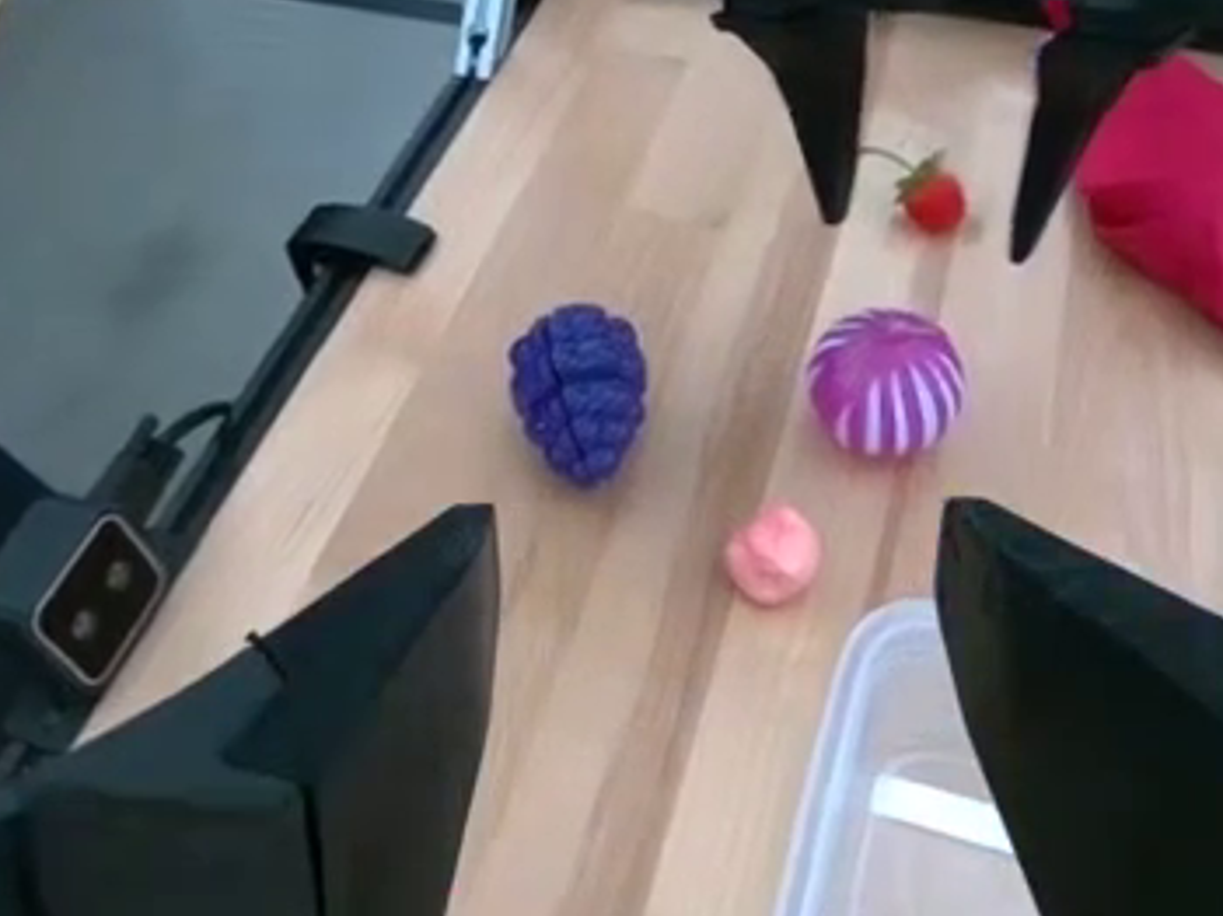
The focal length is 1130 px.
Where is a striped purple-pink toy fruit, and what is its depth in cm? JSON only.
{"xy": [885, 372], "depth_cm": 37.7}
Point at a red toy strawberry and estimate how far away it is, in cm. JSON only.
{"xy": [931, 194], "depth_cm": 46.7}
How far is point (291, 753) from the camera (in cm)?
6.0
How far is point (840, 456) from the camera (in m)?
0.40
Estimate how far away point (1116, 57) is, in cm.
28.9
